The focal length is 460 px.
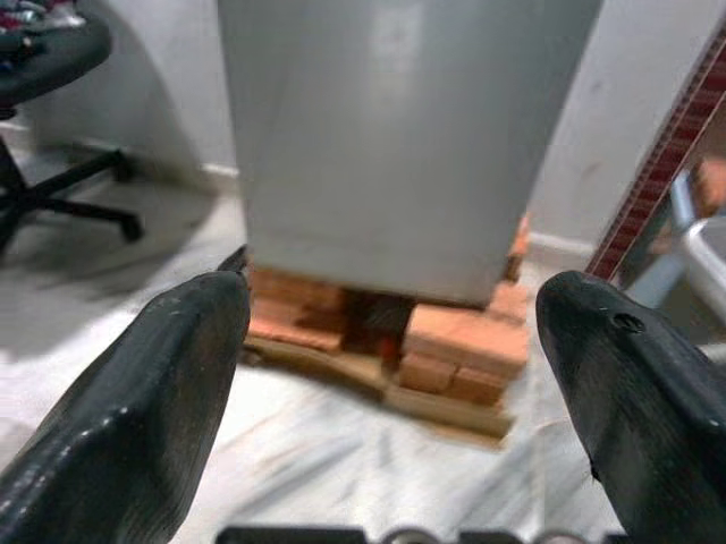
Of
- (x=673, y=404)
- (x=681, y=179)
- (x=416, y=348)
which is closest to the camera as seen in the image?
(x=673, y=404)

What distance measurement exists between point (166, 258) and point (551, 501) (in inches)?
39.23

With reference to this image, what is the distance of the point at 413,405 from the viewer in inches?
33.90

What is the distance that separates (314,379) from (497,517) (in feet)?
1.35

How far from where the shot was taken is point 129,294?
105.0 centimetres

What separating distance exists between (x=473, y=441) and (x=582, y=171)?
64.2cm

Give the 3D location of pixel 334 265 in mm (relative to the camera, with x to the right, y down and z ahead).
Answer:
(-56, -11, 813)

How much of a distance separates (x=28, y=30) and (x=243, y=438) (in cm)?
90.2

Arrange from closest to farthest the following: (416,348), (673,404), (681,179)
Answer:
(673,404) → (416,348) → (681,179)

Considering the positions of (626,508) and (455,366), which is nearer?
(626,508)

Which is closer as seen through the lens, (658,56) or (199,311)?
(199,311)

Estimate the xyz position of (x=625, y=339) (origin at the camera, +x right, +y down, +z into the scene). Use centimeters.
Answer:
(4.0, 1.1, 7.1)

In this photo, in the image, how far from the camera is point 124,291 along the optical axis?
3.460 ft

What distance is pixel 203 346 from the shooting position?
0.243 feet

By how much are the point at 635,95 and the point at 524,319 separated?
51.2cm

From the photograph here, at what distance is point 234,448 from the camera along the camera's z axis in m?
0.82

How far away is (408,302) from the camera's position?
41.43 inches

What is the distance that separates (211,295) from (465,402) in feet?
2.75

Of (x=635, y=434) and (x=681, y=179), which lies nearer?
(x=635, y=434)

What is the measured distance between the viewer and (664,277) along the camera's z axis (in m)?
0.96

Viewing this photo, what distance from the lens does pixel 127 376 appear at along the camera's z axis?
6.0 centimetres

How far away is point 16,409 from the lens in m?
0.83

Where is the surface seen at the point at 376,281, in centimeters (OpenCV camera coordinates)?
(1.8, 1.8, 82.4)
